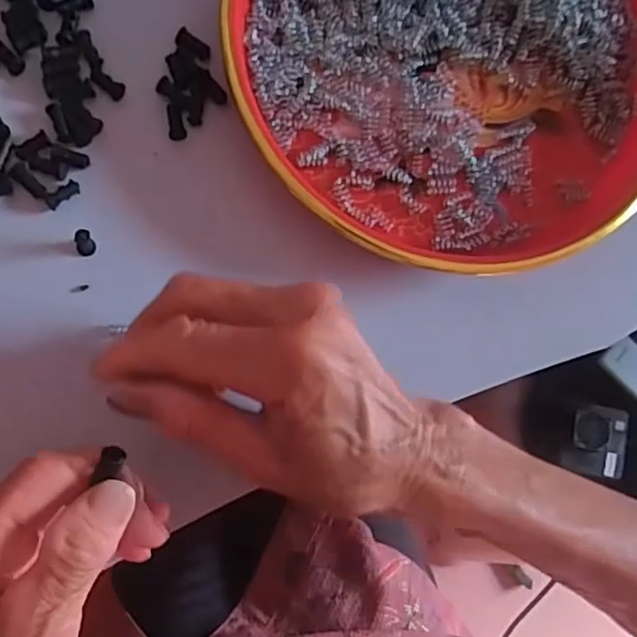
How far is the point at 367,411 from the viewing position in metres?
0.212

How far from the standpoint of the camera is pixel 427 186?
12.65 inches

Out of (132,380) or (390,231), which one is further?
(390,231)

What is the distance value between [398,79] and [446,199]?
0.205 feet

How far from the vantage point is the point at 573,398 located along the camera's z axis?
765 mm

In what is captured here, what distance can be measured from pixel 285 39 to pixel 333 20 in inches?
1.01

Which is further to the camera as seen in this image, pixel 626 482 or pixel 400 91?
pixel 626 482

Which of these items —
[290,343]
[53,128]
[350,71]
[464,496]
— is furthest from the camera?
[350,71]

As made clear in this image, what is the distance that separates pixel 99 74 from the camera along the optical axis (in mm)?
303

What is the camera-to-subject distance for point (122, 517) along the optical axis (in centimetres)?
21.0

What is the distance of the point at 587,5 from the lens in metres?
0.338

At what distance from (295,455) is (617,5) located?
0.282 m

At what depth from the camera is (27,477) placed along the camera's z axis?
203mm

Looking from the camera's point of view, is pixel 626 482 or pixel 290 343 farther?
pixel 626 482

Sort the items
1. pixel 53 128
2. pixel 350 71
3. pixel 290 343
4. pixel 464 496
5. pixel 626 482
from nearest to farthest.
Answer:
1. pixel 290 343
2. pixel 464 496
3. pixel 53 128
4. pixel 350 71
5. pixel 626 482

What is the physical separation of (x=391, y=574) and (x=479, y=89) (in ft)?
0.986

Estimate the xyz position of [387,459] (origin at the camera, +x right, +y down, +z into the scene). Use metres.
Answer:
(0.024, 0.051, 0.221)

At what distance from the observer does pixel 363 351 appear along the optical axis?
21.9 cm

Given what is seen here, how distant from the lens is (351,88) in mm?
321

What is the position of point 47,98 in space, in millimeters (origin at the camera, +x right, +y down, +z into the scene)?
(-125, -99, 295)

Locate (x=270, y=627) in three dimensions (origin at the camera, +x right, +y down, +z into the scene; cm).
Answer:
(-3.3, 21.1, 40.8)

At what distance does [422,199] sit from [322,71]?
0.077 m

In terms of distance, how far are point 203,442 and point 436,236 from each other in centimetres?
16.2
